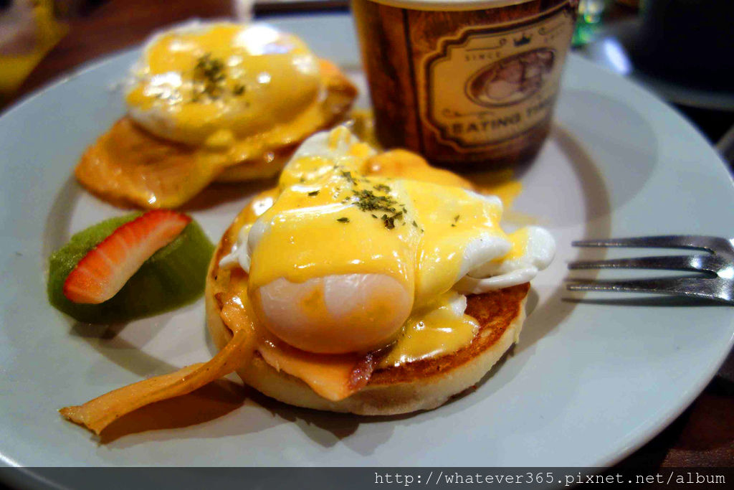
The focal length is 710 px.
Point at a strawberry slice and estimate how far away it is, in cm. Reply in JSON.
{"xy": [121, 255], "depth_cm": 20.5}
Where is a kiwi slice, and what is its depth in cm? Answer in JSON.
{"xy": [145, 285], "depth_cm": 21.2}
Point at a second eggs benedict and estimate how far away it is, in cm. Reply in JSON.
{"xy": [212, 112], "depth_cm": 25.9}
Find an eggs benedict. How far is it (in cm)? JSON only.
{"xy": [358, 288], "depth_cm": 17.4}
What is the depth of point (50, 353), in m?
0.198
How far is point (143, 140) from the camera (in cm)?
27.0
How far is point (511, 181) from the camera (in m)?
0.272
